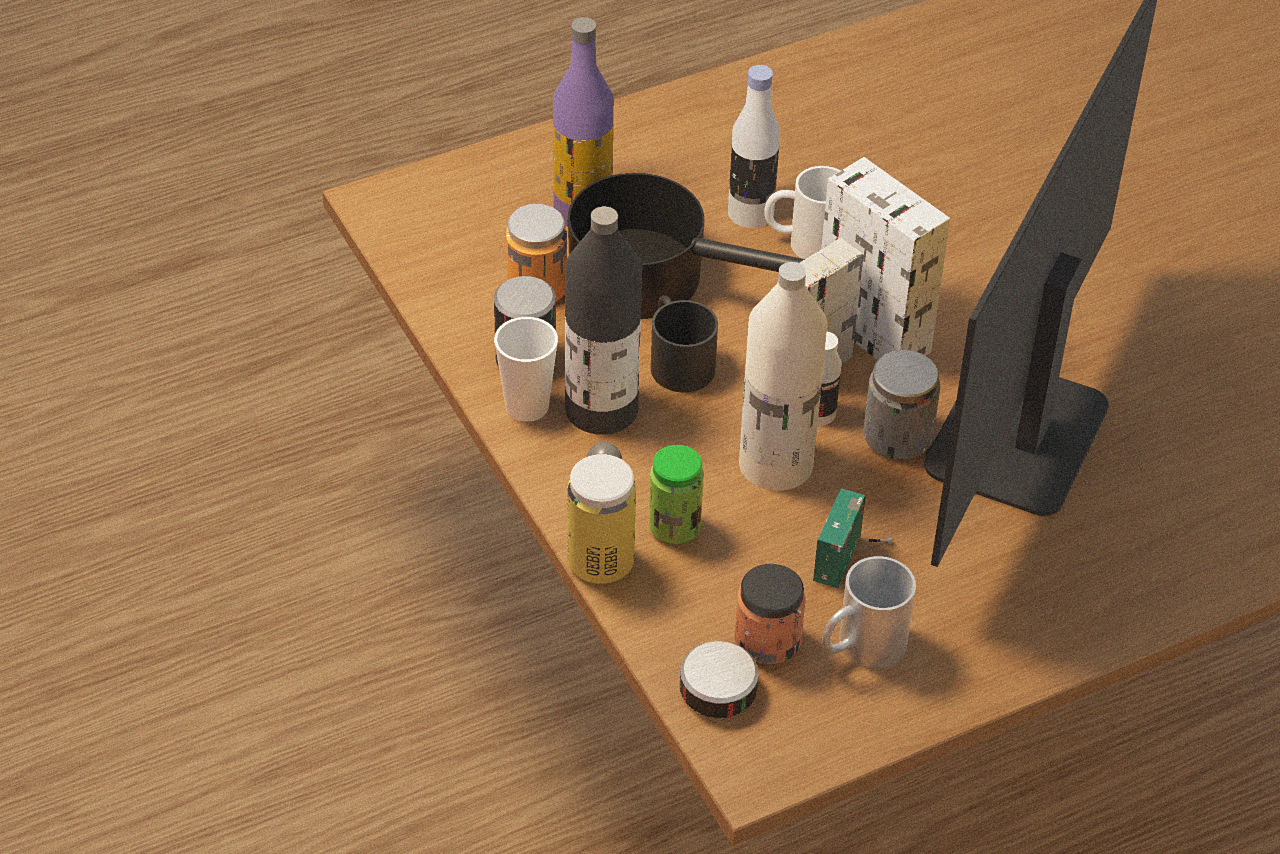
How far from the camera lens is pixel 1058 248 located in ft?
9.60

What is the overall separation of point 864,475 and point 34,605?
140.0 cm

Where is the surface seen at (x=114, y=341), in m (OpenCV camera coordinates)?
(-0.848, -0.138, 4.223)

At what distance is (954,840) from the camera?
3594 mm

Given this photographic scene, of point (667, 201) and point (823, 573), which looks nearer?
point (823, 573)

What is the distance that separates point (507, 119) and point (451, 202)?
4.108ft

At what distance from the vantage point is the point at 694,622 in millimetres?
2923

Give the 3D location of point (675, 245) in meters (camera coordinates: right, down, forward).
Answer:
(0.045, -0.232, 3.341)

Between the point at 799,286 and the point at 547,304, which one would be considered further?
the point at 547,304

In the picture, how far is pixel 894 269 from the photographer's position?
3090 mm

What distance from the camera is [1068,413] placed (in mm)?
3143

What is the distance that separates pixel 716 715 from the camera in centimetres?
282.4

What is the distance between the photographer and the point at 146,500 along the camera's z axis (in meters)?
3.99

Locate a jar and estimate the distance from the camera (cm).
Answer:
[676, 494], 293.2 cm

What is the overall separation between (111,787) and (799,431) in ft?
3.99

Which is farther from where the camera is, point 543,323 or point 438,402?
point 438,402

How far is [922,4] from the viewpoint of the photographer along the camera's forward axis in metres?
3.70

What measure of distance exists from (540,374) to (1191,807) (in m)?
1.21
